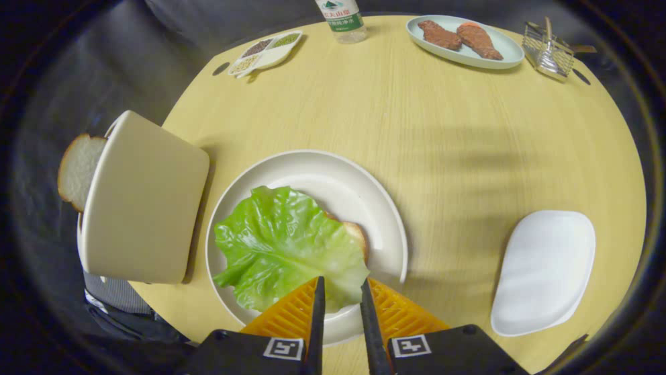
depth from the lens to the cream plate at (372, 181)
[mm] 180 millimeters
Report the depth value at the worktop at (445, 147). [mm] 207 millimeters
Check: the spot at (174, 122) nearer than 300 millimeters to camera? no
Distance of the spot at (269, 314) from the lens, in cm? 9 centimeters
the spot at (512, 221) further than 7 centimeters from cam yes
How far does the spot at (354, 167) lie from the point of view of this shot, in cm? 19 centimeters
